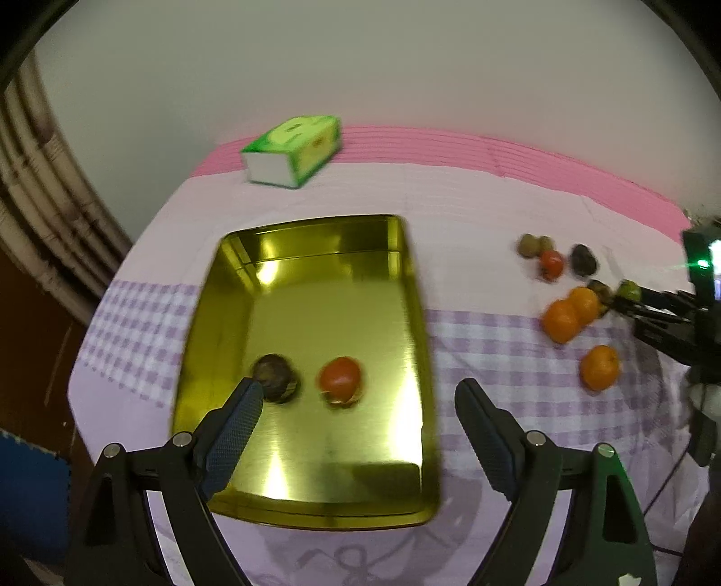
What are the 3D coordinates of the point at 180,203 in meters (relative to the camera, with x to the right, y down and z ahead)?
(-0.305, -0.176, 0.381)

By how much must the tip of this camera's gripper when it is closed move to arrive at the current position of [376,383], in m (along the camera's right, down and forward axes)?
(0.013, 0.024, 0.075)

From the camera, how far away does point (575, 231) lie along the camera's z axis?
0.910ft

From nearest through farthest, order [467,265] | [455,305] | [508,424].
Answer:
[508,424] → [455,305] → [467,265]

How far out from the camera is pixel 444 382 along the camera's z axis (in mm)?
201

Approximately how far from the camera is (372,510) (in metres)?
0.15

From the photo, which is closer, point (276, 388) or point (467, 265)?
point (276, 388)

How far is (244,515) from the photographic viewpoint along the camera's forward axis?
0.12 m

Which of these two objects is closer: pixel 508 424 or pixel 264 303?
pixel 508 424

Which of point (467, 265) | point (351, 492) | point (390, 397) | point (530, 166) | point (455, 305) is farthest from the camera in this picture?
point (530, 166)

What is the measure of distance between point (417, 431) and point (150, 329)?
0.962 ft

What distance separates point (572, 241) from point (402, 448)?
0.32m

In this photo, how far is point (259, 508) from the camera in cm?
15.6

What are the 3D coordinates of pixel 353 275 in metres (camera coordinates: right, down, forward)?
(-0.005, -0.029, 0.260)

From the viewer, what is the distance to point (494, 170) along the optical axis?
0.35m

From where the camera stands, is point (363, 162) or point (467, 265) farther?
point (363, 162)

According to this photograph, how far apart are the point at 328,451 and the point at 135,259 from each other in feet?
1.28

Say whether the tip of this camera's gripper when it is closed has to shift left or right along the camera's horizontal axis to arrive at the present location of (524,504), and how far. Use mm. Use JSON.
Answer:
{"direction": "right", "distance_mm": 39}

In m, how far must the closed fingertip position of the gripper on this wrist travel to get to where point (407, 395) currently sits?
0.08

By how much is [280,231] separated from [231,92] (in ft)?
1.45

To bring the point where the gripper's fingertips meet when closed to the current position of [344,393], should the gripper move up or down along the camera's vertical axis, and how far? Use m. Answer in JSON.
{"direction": "down", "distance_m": 0.024}

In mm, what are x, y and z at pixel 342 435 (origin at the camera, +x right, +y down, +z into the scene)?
(-12, 93, 186)

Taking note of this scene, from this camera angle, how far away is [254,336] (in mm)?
234

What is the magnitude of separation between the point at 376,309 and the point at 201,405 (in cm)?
16.9

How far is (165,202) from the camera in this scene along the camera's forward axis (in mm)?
674

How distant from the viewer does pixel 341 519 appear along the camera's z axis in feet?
0.47

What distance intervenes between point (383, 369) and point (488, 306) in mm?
111
